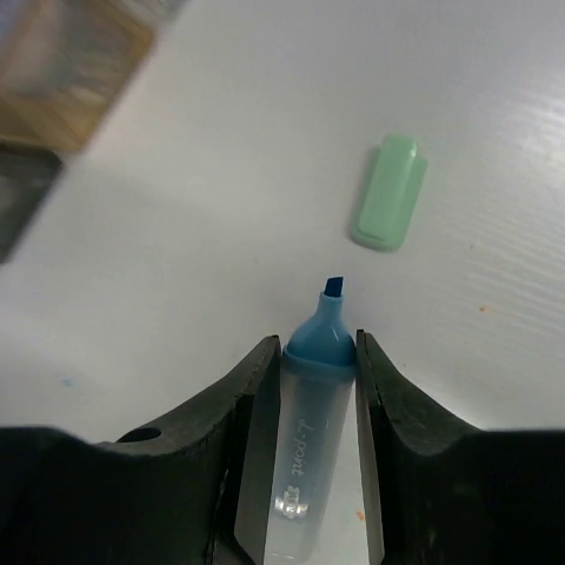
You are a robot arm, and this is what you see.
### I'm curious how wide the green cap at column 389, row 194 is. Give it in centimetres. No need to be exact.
The width of the green cap at column 389, row 194 is 2 cm.

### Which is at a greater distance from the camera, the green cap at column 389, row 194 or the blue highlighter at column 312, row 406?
As for the green cap at column 389, row 194 and the blue highlighter at column 312, row 406, the farther away is the green cap.

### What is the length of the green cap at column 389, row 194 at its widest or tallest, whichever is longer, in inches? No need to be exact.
Taking its longest dimension, the green cap at column 389, row 194 measures about 2 in.

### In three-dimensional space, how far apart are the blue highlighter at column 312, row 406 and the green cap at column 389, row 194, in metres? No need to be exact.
The segment joining the blue highlighter at column 312, row 406 and the green cap at column 389, row 194 has a length of 0.09 m.

